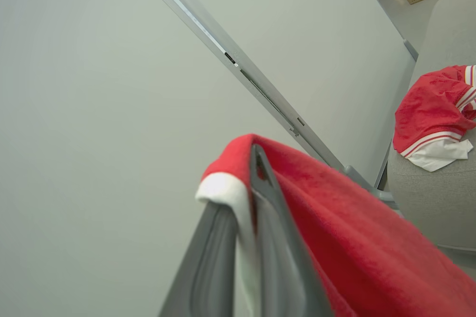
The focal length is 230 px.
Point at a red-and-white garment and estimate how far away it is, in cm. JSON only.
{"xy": [445, 100], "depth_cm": 43.7}
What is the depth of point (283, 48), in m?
0.822
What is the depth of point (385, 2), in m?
2.791
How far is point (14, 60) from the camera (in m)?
0.449
